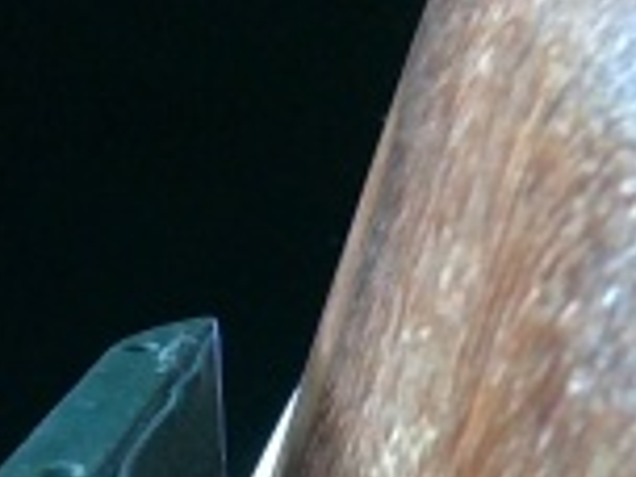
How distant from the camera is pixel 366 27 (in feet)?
4.637

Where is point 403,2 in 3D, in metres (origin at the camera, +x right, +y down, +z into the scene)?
(0.139, -0.366, 1.452)

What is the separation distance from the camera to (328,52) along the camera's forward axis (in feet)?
4.534

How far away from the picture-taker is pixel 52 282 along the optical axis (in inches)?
46.75

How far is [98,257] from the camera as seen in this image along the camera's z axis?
1215 mm

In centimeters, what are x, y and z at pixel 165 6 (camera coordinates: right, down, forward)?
(-19.3, -29.9, 124.6)

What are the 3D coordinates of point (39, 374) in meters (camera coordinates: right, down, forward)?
(-0.349, 0.175, 1.184)

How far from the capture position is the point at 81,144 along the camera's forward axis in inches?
47.14

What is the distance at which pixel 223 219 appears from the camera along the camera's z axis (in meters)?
1.301

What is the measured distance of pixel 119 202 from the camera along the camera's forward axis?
1.226 m

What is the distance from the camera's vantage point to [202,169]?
1.283 m

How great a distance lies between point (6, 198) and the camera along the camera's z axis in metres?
1.152
